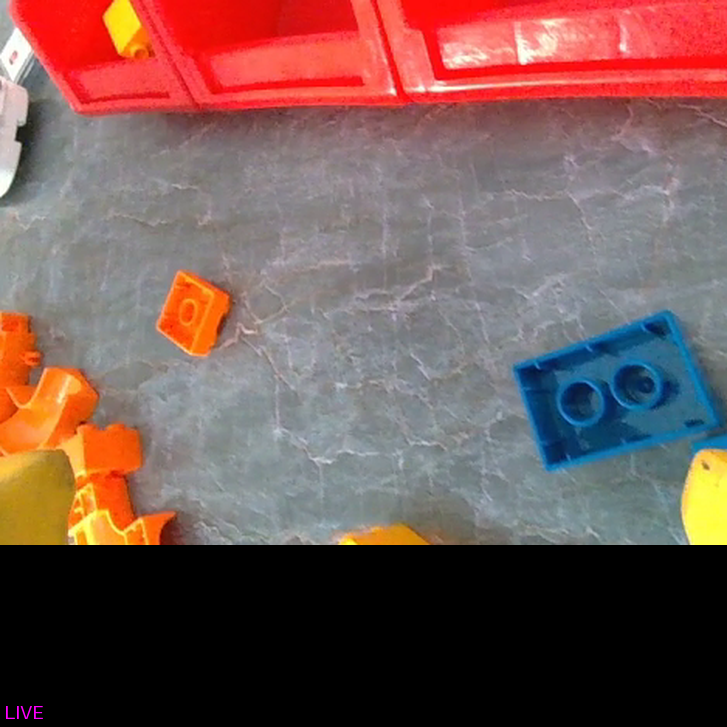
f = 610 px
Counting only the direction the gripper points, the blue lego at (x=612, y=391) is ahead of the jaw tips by 2.6in.
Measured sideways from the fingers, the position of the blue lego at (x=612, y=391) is 2.5in to the right.
